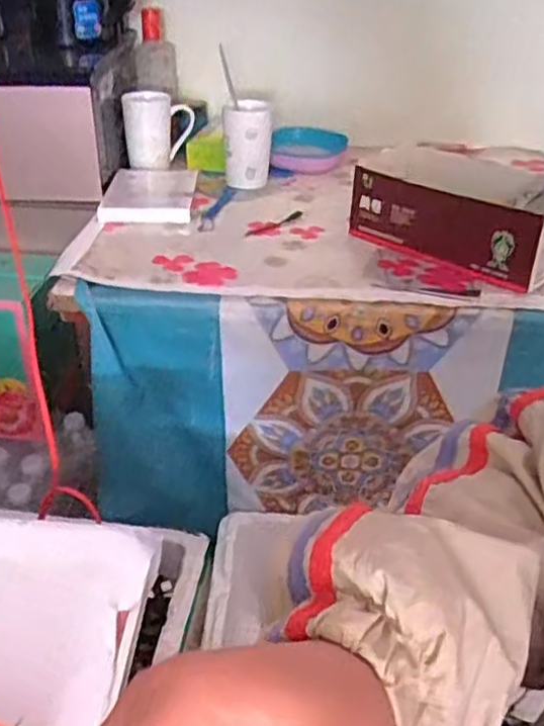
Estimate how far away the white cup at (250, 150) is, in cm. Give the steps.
Endpoints: (247, 98), (247, 190)
Actual size ≈ 14.3 cm
Size in pixels = 190 − 98 = 92 px
Focal length ≈ 710 px
Distance from the camera = focal length × actual size / size in pixels = 710 × 14.3 / 92 = 110.4 cm
